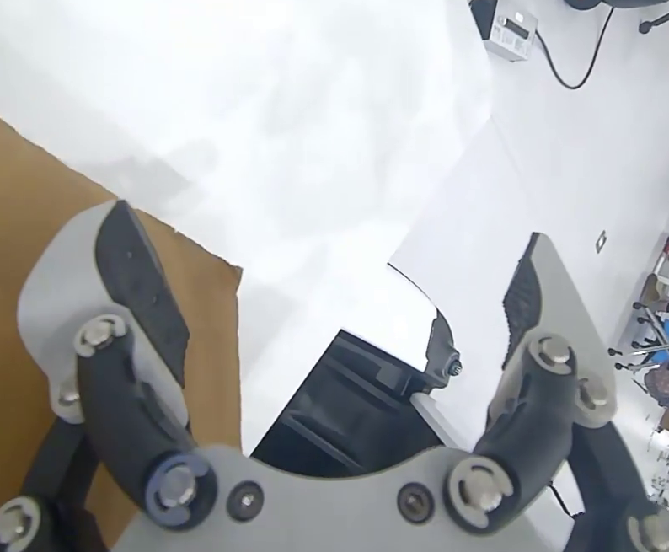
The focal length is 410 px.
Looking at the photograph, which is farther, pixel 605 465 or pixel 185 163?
pixel 185 163

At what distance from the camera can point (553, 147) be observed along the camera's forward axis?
5.373 ft

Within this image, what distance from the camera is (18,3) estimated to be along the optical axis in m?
0.149

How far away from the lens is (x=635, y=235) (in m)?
2.744

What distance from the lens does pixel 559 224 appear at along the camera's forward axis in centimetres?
193.1

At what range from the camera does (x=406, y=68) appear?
29.2 centimetres

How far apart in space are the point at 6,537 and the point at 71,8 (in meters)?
0.200

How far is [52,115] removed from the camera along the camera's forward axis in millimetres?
175

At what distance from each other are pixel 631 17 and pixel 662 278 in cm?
279.4

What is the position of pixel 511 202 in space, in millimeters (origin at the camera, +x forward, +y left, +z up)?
(1597, -711, 293)

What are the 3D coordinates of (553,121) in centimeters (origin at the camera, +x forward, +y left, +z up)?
(157.1, -89.7, 62.4)

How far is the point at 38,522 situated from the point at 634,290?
4106 millimetres

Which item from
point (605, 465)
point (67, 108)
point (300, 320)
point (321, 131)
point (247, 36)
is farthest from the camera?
point (300, 320)

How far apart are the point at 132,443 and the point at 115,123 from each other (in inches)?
7.06

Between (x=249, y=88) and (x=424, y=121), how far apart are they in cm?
16.1

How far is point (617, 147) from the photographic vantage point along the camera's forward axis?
2019 millimetres

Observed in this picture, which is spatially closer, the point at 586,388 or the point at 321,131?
the point at 586,388

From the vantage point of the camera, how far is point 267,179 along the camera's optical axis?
26.0 cm

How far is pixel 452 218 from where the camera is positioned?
4.674 feet

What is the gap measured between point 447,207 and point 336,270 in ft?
3.781

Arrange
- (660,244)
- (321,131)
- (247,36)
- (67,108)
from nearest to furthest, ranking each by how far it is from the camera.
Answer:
1. (67,108)
2. (247,36)
3. (321,131)
4. (660,244)

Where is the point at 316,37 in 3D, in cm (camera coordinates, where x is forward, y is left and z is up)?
(23.9, 1.1, 15.3)
